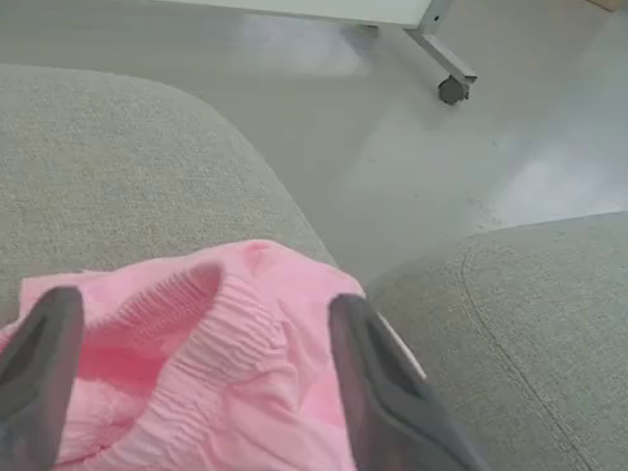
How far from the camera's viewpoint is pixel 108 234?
0.268 meters

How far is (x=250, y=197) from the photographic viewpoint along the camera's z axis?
0.341m

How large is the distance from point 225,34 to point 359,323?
3.971 ft

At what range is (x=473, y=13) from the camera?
5.918ft

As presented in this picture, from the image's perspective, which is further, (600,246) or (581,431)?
(600,246)

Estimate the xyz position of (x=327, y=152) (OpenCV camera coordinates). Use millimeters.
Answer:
(20, -137, 1081)

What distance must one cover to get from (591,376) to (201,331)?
28.2cm

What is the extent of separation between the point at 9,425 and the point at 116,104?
301mm

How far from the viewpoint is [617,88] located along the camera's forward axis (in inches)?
71.27

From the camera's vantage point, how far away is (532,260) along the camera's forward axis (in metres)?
0.449

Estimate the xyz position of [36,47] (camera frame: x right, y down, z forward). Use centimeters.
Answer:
(-43.9, -30.3, 94.3)

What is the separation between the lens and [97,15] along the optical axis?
1078mm

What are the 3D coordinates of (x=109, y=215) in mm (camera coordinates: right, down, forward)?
(-93, -9, 278)

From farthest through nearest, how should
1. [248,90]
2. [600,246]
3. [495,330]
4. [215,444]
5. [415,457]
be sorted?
[248,90]
[600,246]
[495,330]
[215,444]
[415,457]

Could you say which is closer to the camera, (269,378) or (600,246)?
(269,378)

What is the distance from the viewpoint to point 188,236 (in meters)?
0.293

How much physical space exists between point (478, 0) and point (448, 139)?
2.607 ft

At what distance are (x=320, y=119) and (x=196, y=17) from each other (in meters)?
0.331

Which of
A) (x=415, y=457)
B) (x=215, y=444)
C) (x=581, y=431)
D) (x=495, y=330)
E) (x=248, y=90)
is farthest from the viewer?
(x=248, y=90)

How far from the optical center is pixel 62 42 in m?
0.981

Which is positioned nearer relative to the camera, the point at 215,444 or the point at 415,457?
the point at 415,457

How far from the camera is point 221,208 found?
0.322 m

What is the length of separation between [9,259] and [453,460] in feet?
0.677
